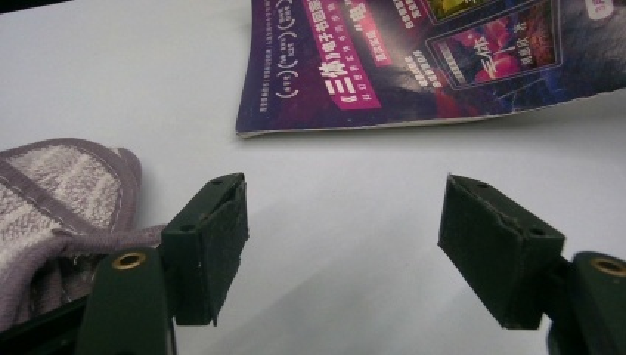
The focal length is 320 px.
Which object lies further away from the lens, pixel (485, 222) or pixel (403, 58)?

pixel (403, 58)

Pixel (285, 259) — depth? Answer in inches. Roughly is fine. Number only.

5

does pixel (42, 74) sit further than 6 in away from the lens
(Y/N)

Y

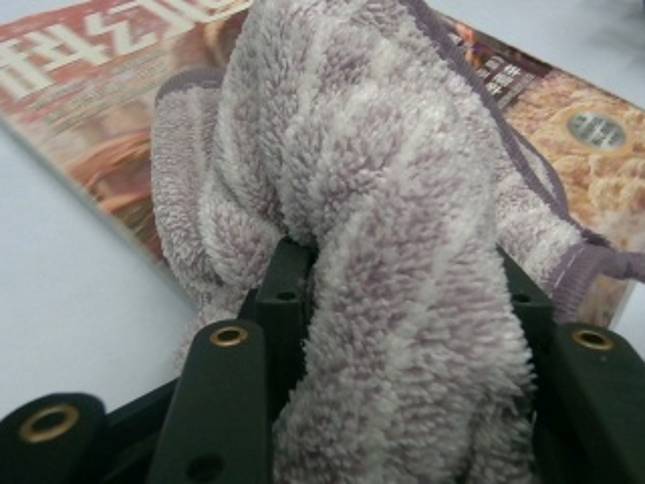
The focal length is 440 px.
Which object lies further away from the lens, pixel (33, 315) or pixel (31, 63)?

pixel (31, 63)

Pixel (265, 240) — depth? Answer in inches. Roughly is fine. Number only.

4

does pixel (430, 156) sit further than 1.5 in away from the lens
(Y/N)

Y

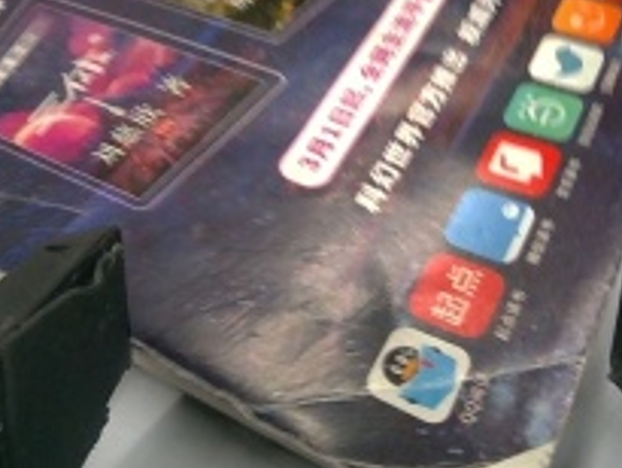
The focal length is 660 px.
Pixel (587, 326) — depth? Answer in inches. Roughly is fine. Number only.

5

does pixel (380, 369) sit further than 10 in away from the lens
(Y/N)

N

